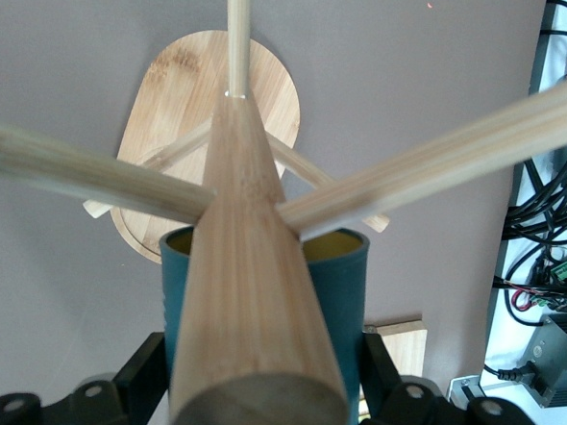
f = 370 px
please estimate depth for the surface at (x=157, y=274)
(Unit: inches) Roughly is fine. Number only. 15
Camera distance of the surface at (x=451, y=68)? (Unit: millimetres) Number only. 319
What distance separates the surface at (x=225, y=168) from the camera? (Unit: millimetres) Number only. 132
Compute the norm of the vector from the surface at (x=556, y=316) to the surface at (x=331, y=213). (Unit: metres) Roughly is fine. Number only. 0.53
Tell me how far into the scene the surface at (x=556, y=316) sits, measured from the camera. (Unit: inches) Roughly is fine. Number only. 19
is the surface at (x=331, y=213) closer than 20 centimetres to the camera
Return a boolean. True
